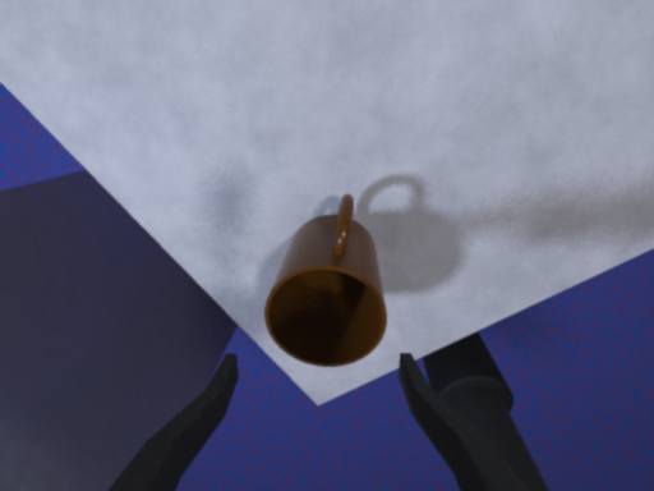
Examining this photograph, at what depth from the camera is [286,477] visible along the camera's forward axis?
201.9 cm

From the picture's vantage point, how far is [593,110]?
0.269m

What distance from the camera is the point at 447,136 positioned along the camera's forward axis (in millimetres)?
285

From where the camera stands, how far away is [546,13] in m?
0.245

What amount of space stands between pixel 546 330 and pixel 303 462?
1544 mm

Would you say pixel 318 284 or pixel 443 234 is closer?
pixel 443 234

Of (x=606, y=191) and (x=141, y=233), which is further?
(x=141, y=233)

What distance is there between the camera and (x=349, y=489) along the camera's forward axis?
6.638 ft

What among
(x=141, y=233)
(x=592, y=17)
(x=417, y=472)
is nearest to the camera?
(x=592, y=17)

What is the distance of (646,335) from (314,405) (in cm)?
159.0

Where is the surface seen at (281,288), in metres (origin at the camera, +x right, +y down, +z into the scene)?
(-0.041, 0.038, 0.287)

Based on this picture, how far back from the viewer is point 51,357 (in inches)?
20.25

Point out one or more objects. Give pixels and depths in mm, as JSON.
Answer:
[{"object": "mug", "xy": [328, 299], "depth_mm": 340}]

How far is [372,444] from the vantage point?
183.9 cm

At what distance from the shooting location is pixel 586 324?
1.423 metres

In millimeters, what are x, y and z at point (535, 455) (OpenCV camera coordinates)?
(1160, 1167, 1786)

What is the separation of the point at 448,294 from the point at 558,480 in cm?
232.5

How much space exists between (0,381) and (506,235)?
0.677m
